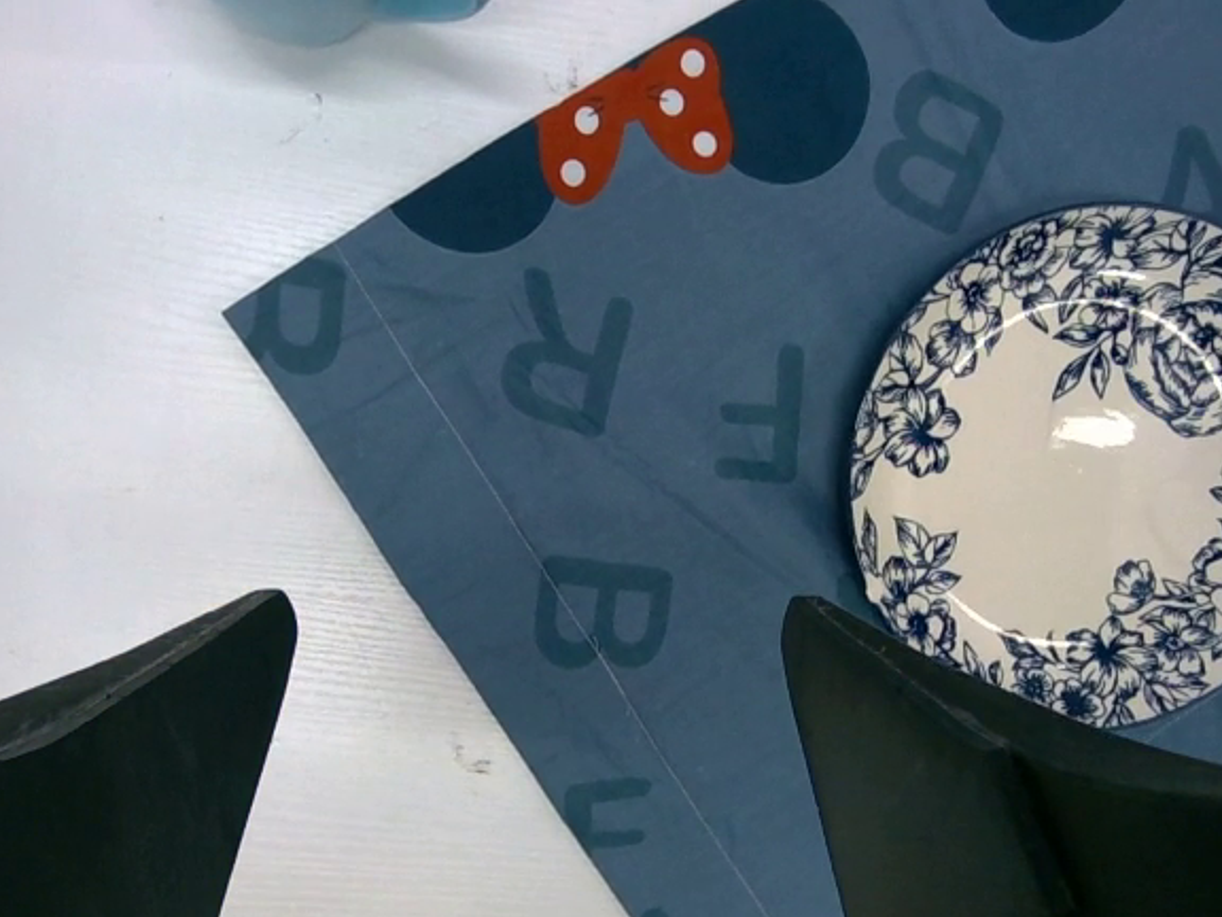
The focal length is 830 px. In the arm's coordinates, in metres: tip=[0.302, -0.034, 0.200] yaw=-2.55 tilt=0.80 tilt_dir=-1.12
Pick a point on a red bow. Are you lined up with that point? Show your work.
Red bow: pixel (669, 92)
Where the gripper would land if lowered vertically: (486, 514)
Gap right in the image ≈ 0.070 m
Gap up in the image ≈ 0.164 m
Image right, in the arm's axes = (cos(yaw), sin(yaw)) = (cos(-2.55), sin(-2.55)) = (-0.830, -0.558)
Image up, in the arm's axes = (-sin(yaw), cos(yaw)) = (0.558, -0.830)
Move = gap right × image right + gap up × image up = 0.070 × (-0.830, -0.558) + 0.164 × (0.558, -0.830) = (0.033, -0.175) m
Goal = tip + move = (0.302, -0.034) + (0.033, -0.175) = (0.335, -0.209) m
Length of the move = √(0.033² + (-0.175)²) = 0.178 m
Lined up (within 0.02 m)? 0.178 ≥ 0.02, so no
